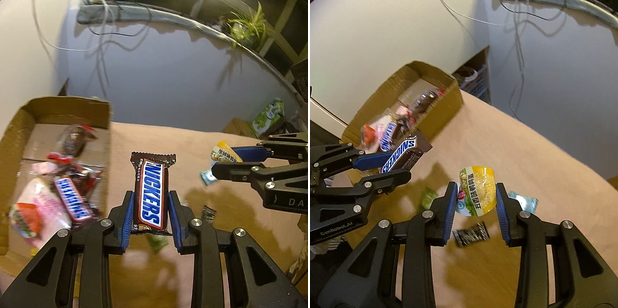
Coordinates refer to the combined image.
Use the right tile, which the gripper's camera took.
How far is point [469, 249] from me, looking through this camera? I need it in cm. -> 18.8 centimeters
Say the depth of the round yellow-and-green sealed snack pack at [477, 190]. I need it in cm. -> 10.8 centimeters
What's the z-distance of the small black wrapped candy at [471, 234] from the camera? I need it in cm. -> 19.4 centimeters
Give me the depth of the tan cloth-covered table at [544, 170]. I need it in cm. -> 20.1 centimeters
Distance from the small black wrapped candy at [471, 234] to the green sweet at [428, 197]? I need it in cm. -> 8.8 centimeters
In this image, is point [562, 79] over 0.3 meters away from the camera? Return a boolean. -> true
